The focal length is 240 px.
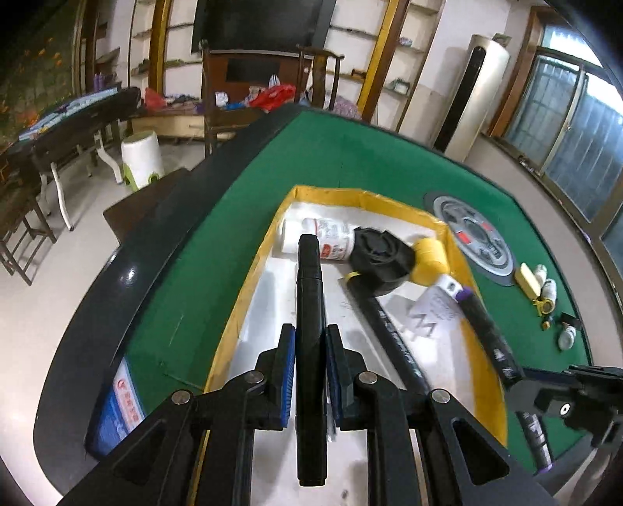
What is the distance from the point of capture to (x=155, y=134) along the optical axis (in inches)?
45.20

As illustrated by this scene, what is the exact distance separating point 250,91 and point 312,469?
8.088ft

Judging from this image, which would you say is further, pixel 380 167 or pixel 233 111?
pixel 233 111

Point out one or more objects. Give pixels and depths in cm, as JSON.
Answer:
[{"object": "black marker", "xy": [309, 311], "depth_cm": 11.8}, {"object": "green worktop", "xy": [351, 164], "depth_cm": 37.4}, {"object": "half-filled yellow-rimmed white tray", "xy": [449, 243], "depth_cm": 22.5}]

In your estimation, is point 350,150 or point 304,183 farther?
point 350,150

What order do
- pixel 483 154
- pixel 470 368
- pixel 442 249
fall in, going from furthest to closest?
1. pixel 483 154
2. pixel 442 249
3. pixel 470 368

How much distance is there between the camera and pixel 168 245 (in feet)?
0.611

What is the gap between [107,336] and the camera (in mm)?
122

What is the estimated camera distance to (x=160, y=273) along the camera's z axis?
0.563 feet

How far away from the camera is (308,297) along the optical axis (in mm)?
124

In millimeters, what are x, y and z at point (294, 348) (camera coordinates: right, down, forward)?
(-6, 38, 109)

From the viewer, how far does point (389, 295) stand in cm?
20.2

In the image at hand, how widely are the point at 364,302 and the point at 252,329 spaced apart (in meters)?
0.088

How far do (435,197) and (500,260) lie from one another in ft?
0.536

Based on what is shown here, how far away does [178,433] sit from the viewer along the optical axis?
48 millimetres

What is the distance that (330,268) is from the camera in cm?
20.5

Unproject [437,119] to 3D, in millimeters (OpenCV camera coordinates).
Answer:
(1234, -1418, 1691)

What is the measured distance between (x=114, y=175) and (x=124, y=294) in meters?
2.018
